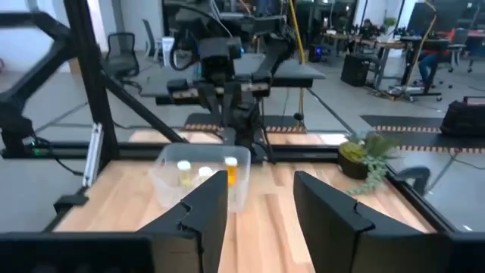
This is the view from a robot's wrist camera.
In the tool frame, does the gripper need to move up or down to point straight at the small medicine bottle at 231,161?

Move down.

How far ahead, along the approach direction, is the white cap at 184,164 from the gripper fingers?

Still 38.5 cm.

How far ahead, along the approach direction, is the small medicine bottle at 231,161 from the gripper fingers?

Still 40.1 cm.

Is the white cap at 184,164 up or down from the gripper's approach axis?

It's down.

